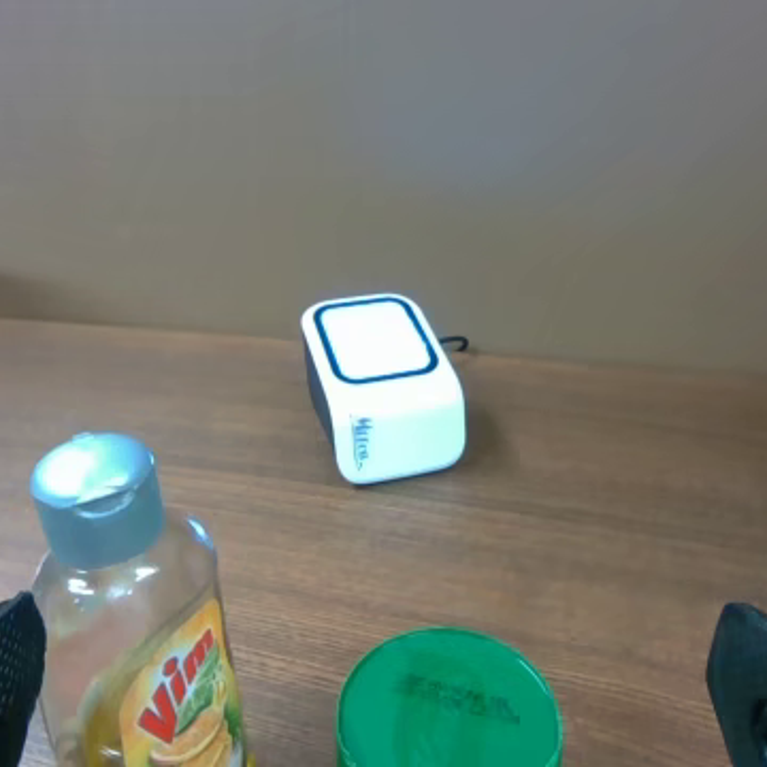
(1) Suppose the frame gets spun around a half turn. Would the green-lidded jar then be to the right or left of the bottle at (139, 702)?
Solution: left
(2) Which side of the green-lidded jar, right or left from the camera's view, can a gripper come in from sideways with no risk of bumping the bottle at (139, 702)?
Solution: right
